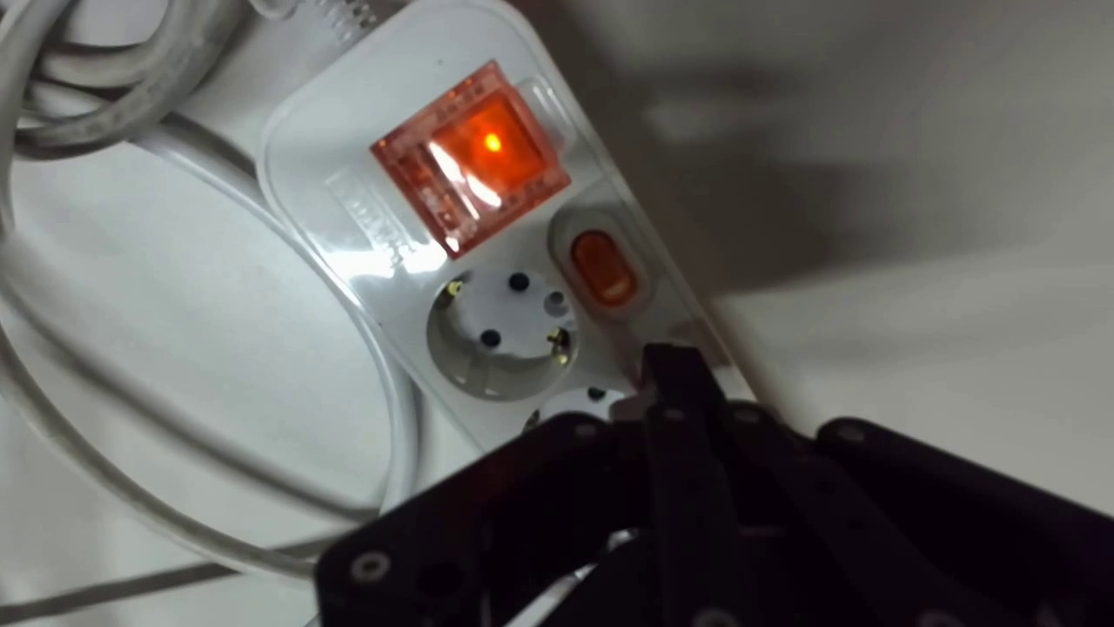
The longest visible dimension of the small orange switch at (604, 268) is 0.022 meters.
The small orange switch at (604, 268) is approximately 0.012 meters in width.
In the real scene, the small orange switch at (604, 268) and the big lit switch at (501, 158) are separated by 0.037 meters, point to point.
